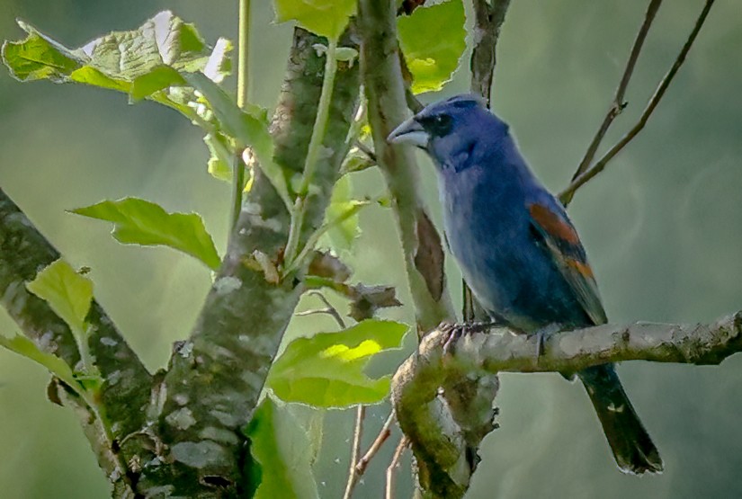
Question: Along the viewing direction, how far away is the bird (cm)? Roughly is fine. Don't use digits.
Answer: fifty-two centimetres

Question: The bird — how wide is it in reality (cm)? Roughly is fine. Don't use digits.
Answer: five centimetres

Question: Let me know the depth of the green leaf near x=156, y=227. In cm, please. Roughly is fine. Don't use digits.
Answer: forty-five centimetres

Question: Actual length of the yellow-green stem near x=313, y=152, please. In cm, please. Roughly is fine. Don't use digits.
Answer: eight centimetres

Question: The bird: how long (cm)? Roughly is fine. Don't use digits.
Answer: sixteen centimetres

